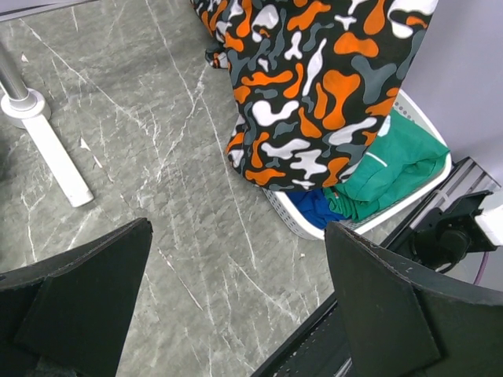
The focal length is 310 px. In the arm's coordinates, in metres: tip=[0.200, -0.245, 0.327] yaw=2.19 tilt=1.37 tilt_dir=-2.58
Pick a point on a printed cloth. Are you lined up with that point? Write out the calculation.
Printed cloth: pixel (318, 67)
Spot straight below the gripper: (185, 304)
Gap right in the image ~ 0.103 m
Gap up in the image ~ 0.227 m
Image right, in the arm's axes = (cos(yaw), sin(yaw)) = (cos(2.19), sin(2.19)) = (-0.580, 0.814)
Image up, in the arm's axes = (-sin(yaw), cos(yaw)) = (-0.814, -0.580)
Move = gap right * image right + gap up * image up = 0.103 * (-0.580, 0.814) + 0.227 * (-0.814, -0.580) = (-0.245, -0.048) m
New position = tip + move = (0.200, -0.245) + (-0.245, -0.048) = (-0.045, -0.293) m
Distance to move = sqrt((-0.245)**2 + (-0.048)**2) = 0.250 m
Lined up (within 0.02 m)? 0.250 >= 0.02, so no
